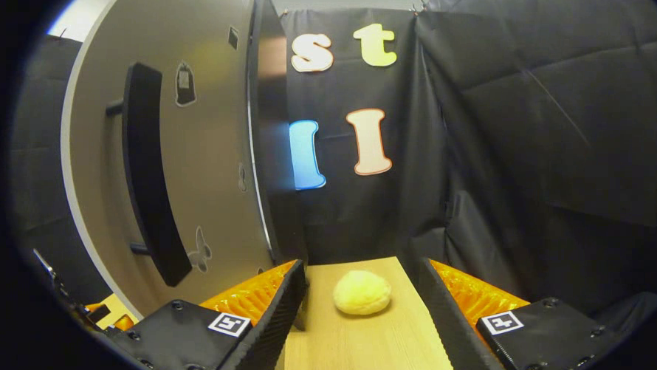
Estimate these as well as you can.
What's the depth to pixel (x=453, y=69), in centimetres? 67.3
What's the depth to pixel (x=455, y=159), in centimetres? 87.5
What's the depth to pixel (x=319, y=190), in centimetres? 95.4
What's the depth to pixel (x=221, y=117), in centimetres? 28.3
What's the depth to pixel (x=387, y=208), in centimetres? 97.6
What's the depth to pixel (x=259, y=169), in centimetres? 41.4
